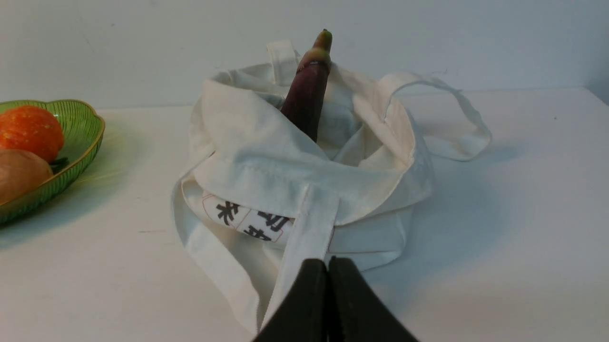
Camera-to-point at <207, 305> range? (Unit: metres) A rough figure will do.

Depth: 0.29 m.

Tell me how far into the scene the point at <45, 45> sits, measured from the camera. (Unit: metres) A rough figure will do.

Close to 0.52 m.

depth from camera for the point at <173, 289>
(Unit: metres) A rough figure will do.

Its depth is about 0.30 m.

